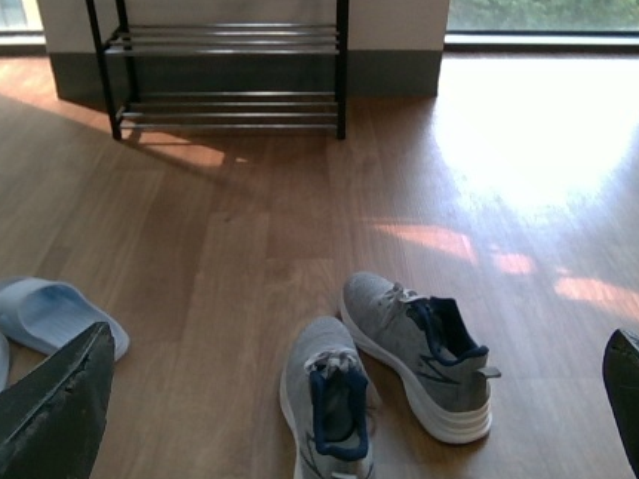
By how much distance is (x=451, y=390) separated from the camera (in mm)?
650

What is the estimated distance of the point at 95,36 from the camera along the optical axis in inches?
48.10

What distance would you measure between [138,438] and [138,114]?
0.88 m

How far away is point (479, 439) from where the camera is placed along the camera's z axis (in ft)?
2.22

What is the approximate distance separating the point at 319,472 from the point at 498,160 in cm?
84.2

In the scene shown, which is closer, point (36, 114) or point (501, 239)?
point (501, 239)

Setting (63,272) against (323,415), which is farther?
(63,272)

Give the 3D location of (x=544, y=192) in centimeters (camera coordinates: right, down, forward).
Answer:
(41.9, -8.9, 109.9)

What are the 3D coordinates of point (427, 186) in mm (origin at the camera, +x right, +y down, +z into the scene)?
(204, -102, 1116)

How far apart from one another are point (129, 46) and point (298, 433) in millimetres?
1062

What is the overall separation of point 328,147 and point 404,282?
1.529 ft

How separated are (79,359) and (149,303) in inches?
30.73

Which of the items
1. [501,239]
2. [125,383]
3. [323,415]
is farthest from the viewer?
[501,239]

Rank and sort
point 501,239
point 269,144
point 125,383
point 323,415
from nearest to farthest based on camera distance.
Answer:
point 323,415 < point 125,383 < point 501,239 < point 269,144

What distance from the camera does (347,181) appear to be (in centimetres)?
113.2

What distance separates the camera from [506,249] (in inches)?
37.24

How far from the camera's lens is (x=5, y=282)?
0.80 m

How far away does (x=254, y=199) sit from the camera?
1.07m

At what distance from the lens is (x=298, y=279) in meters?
0.88

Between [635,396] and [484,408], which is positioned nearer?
[635,396]

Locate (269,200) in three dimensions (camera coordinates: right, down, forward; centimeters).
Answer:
(-9.1, -7.0, 106.4)

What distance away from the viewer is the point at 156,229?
3.219 ft

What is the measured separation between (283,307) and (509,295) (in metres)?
0.32
